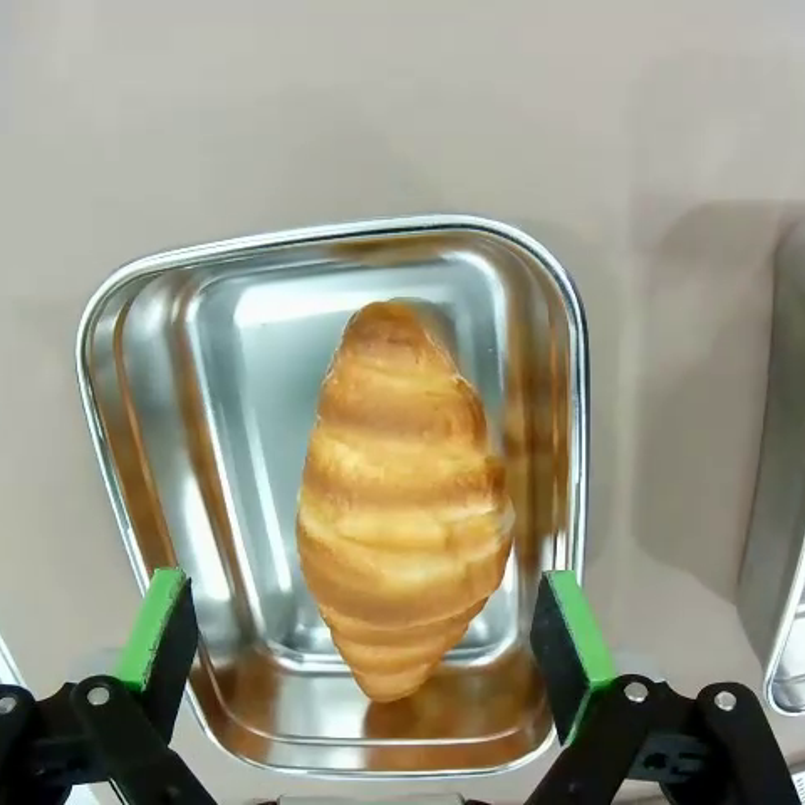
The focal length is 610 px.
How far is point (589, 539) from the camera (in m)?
0.21
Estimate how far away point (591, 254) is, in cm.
17.8
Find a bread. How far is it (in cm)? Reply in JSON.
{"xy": [403, 493], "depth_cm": 16.5}
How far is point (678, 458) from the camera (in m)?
0.20
